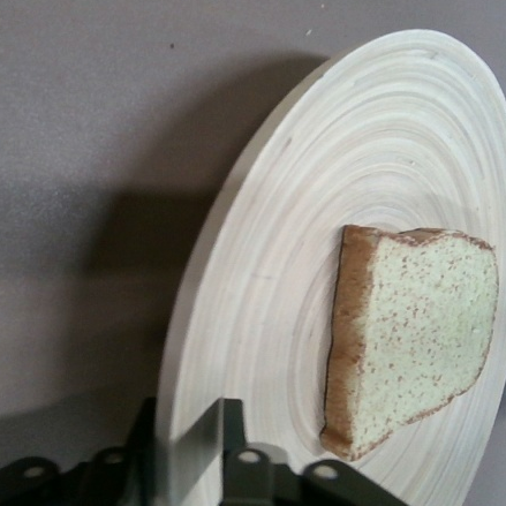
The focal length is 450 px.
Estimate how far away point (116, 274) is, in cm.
15.9
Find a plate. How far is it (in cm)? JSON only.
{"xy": [395, 138], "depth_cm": 21.2}
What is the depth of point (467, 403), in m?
0.308
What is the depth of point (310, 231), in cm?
19.3
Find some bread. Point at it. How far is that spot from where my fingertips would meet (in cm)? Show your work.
Where the fingertips would meet: at (193, 442), depth ≈ 16.4 cm
Bread: at (416, 291), depth ≈ 23.2 cm
Ahead = object depth - fingertip depth = 23.2 - 16.4 = 6.8 cm
Right of the fingertips ≈ 11.2 cm
Down from the fingertips ≈ -5.3 cm
Distance = √(ahead² + right² + down²) = √(6.8² + 11.2² + (-5.3)²) = 14.1 cm
